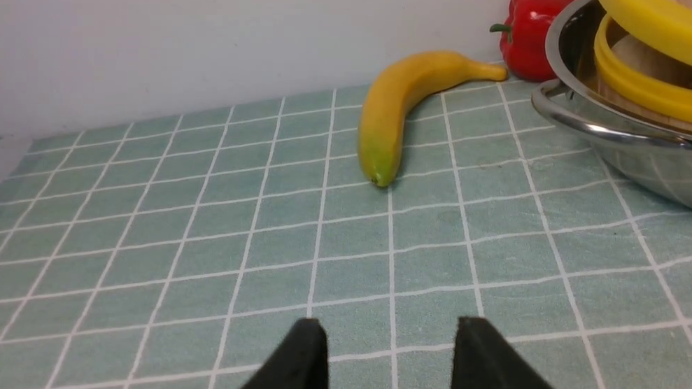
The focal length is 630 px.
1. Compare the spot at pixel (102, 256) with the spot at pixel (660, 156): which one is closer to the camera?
spot at pixel (660, 156)
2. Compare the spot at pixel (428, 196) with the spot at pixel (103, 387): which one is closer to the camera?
spot at pixel (103, 387)
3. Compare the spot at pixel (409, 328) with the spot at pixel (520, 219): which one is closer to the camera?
spot at pixel (409, 328)
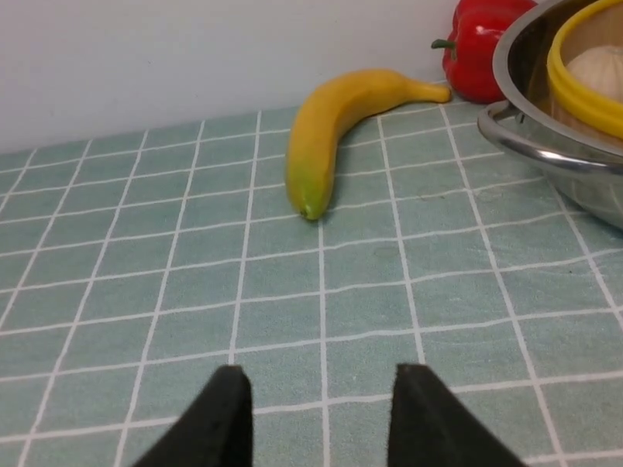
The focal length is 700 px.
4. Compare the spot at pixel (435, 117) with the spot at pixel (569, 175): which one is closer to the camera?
spot at pixel (569, 175)
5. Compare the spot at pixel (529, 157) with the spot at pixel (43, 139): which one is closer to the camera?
spot at pixel (529, 157)
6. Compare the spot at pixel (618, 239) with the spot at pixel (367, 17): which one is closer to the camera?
spot at pixel (618, 239)
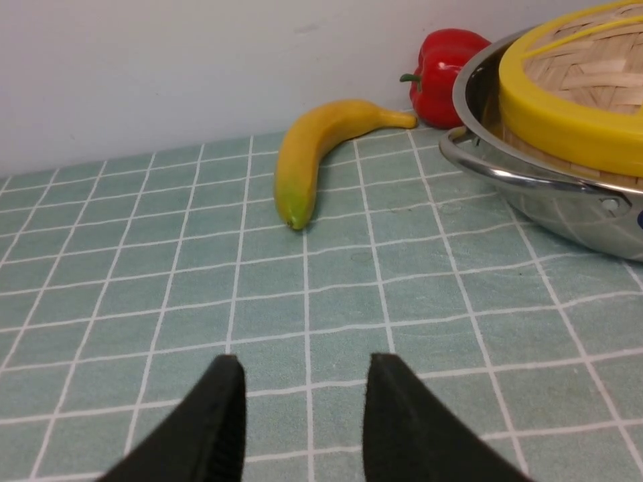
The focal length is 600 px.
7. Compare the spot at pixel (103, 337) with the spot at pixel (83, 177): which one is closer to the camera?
spot at pixel (103, 337)
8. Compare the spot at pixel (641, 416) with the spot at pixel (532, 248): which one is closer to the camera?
spot at pixel (641, 416)
